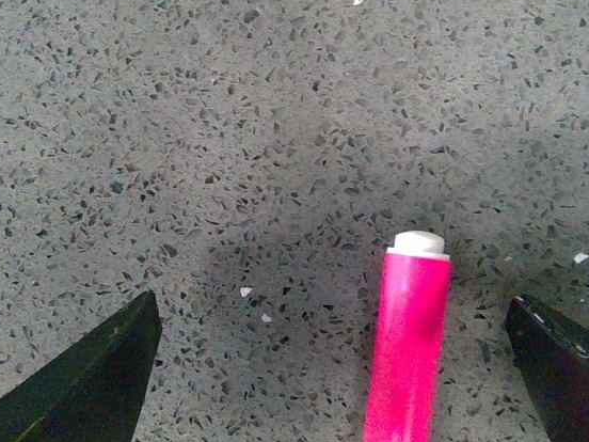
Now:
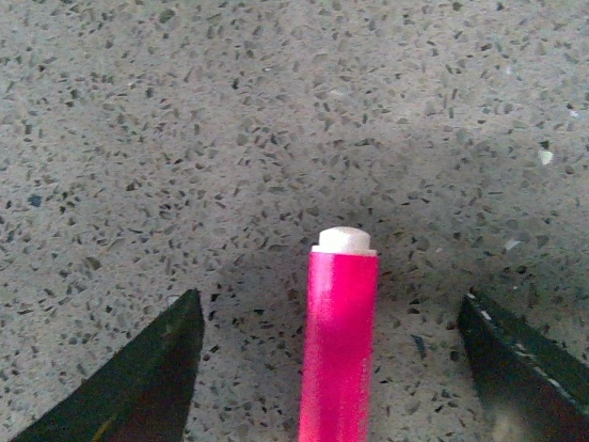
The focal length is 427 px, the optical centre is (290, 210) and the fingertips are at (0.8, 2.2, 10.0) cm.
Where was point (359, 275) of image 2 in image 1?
[433, 279]
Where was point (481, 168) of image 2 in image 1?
[555, 181]
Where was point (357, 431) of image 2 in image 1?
[425, 430]
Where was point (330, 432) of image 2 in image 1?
[397, 429]
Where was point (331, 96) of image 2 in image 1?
[409, 103]
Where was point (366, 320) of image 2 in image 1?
[438, 323]
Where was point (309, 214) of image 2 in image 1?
[383, 216]
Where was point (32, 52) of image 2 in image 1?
[119, 45]
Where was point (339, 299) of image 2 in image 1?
[413, 300]
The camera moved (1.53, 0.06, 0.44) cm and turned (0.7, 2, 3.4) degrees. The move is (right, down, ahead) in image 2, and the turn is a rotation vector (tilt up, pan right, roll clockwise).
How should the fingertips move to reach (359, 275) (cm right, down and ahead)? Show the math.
Same point in image 1: (433, 279)
Lens distortion: small
With the camera's turn undone = (433, 279) rotated by (-0.7, -2, -3.4) degrees = (421, 275)
Disparity in x = 421 − 359 = 62 px
Pixels from centre = 421 − 290 = 131 px
Depth = (focal length × move right − pixels from centre × move ahead) / disparity = (427 × 1.53 − 131 × 0.44) / 62 = (653.31 − 57.64) / 62 = 595.67 / 62 = 9.6 cm
Right of the camera = (x − centre x) × depth / focal length = (359 − 290) × 9.6 / 427 = 1.6 cm
Down from the camera = (y − centre y) × depth / focal length = (275 − 210) × 9.6 / 427 = 1.5 cm
From the fingertips = (right, down, depth) − fingertips = (1.6, 1.5, 9.6) − (0.8, 2.2, 10.0) = (0.8, -0.7, -0.4) cm
Would the fingertips close on that exact spot? yes
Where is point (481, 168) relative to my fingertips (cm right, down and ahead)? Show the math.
Same point in image 1: (555, 181)
Lens distortion: small
With the camera's turn undone = (555, 181) rotated by (-0.7, -2, -3.4) degrees = (533, 172)
Disparity in x = 533 − 481 = 52 px
Pixels from centre = 533 − 290 = 243 px
Depth = (focal length × move right − pixels from centre × move ahead) / disparity = (427 × 1.53 − 243 × 0.44) / 52 = (653.31 − 106.92) / 52 = 546.39 / 52 = 10.5 cm
Right of the camera = (x − centre x) × depth / focal length = (481 − 290) × 10.5 / 427 = 4.7 cm
Down from the camera = (y − centre y) × depth / focal length = (168 − 210) × 10.5 / 427 = -1.0 cm
From the fingertips = (right, down, depth) − fingertips = (4.7, -1.0, 10.5) − (0.8, 2.2, 10.0) = (3.9, -3.2, 0.5) cm
Would the fingertips close on that exact spot? no
